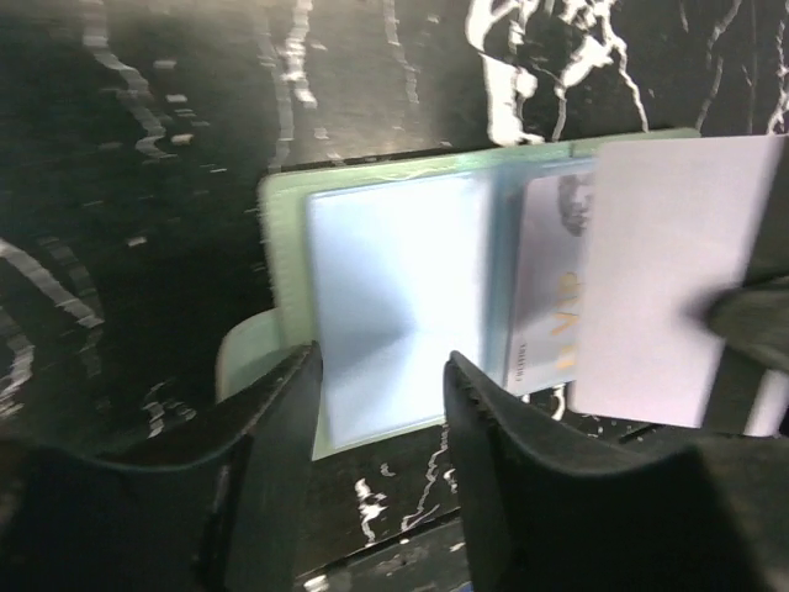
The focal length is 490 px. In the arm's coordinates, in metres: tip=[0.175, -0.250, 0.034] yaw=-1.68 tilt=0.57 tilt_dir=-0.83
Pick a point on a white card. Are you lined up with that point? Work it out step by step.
White card: at (672, 270)
Going straight down, the gripper lands at: (369, 345)
Error right in the image ~ 0.062 m
Error up in the image ~ 0.037 m
Image right, in the arm's axes = (cos(yaw), sin(yaw)) = (cos(-1.68), sin(-1.68)) = (-0.109, -0.994)
Image up, in the arm's axes = (-sin(yaw), cos(yaw)) = (0.994, -0.109)
Move = error right * image right + error up * image up = 0.062 * (-0.109, -0.994) + 0.037 * (0.994, -0.109) = (0.030, -0.066) m
New position = tip + move = (0.175, -0.250) + (0.030, -0.066) = (0.205, -0.316) m
Distance to move = sqrt(0.030**2 + (-0.066)**2) = 0.072 m
Lined up (within 0.02 m)? 0.072 >= 0.02, so no
